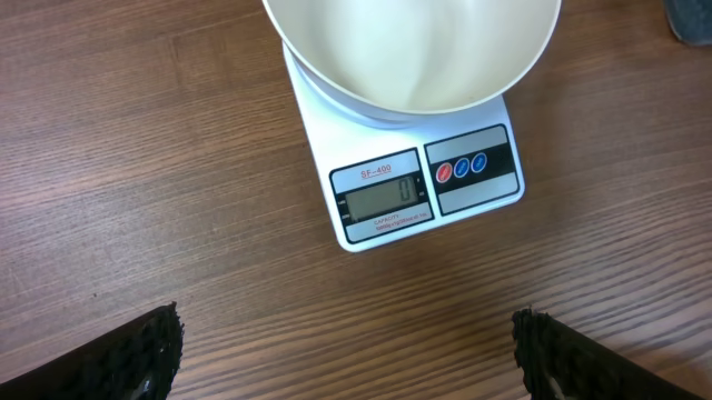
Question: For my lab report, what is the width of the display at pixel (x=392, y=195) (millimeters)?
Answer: 20 mm.

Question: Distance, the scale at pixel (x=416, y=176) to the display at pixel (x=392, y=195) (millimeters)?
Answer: 23 mm.

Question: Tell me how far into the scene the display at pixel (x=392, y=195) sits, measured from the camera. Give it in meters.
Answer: 0.264 m.

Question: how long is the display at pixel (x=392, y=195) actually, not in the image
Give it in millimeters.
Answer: 50 mm.

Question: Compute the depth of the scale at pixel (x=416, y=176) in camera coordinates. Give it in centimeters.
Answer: 26.6 cm.

